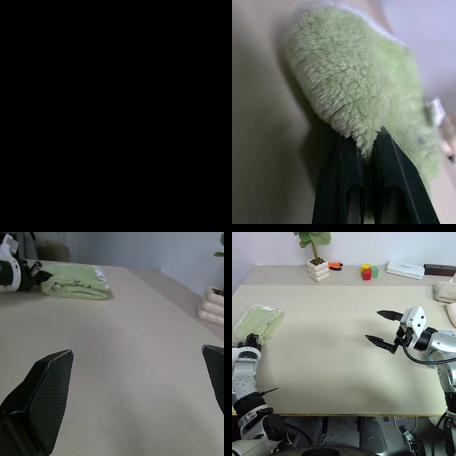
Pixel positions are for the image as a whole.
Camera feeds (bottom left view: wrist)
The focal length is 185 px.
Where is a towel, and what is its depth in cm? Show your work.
Pixel: (74, 280)
Edges: (48, 278), (107, 283)
Apparent size = sqrt((107 - 48)^2 + (283 - 278)^2) = 59 px
Real size: about 14.1 cm
Distance = focal length * real size / apparent size = 185 * 14.1 / 59 = 44.2 cm
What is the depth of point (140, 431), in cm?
21.3
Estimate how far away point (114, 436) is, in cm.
20.1
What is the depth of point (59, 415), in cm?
7.9
